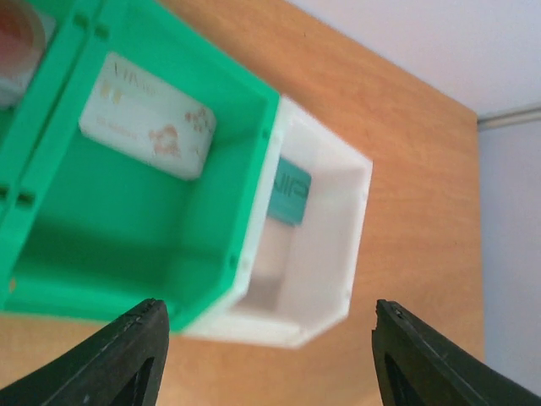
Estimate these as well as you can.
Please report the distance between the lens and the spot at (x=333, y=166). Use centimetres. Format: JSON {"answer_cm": 31.4}
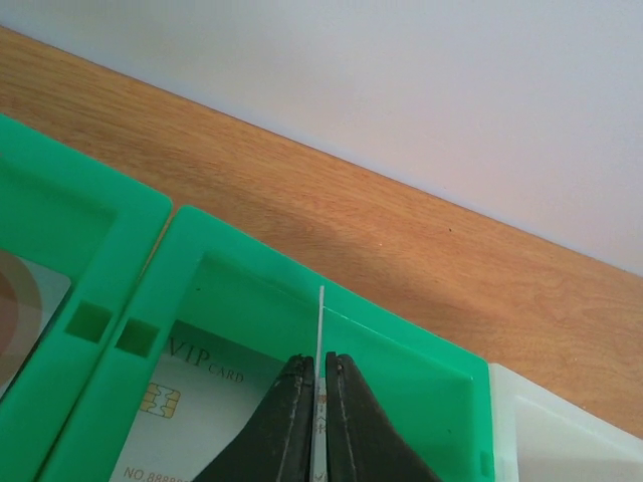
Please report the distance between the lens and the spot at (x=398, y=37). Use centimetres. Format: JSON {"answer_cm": 18.2}
